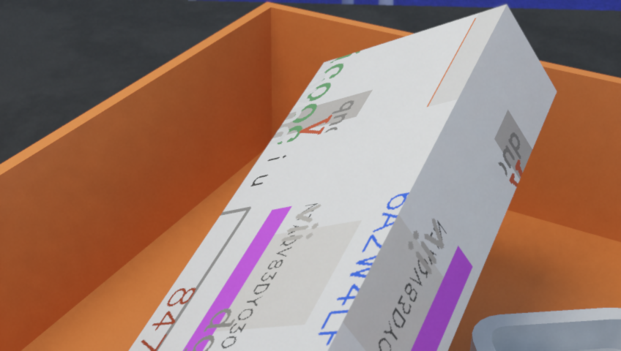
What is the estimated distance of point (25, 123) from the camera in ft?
1.668

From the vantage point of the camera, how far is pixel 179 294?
0.310m

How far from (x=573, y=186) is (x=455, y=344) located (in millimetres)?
99

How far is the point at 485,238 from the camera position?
0.302m

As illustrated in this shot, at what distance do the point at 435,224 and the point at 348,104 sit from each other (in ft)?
0.256

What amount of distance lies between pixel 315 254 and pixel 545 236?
0.561 feet

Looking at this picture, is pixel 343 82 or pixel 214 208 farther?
pixel 214 208

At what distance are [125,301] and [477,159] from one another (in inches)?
6.05

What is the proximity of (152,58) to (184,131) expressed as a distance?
0.589 feet

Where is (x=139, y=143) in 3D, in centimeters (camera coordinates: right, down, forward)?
(-6.8, -1.3, 38.5)

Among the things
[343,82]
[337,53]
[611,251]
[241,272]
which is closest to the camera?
[241,272]

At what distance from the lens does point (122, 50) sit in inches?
23.21

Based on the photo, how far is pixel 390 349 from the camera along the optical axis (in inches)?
10.21

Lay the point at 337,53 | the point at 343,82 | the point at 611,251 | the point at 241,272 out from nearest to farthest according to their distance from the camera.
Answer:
the point at 241,272 < the point at 343,82 < the point at 611,251 < the point at 337,53

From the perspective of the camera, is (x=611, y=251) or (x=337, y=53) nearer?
(x=611, y=251)

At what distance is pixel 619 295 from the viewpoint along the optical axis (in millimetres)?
385

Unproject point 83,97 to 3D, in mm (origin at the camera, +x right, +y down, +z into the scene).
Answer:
(-124, -43, 535)

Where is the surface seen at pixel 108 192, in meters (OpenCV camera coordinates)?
(-0.078, 0.007, 0.376)

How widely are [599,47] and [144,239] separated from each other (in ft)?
1.087

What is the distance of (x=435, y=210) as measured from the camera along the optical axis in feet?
0.934

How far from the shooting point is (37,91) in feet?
1.774

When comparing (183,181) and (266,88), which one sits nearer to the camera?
(183,181)

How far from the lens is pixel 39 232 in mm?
345
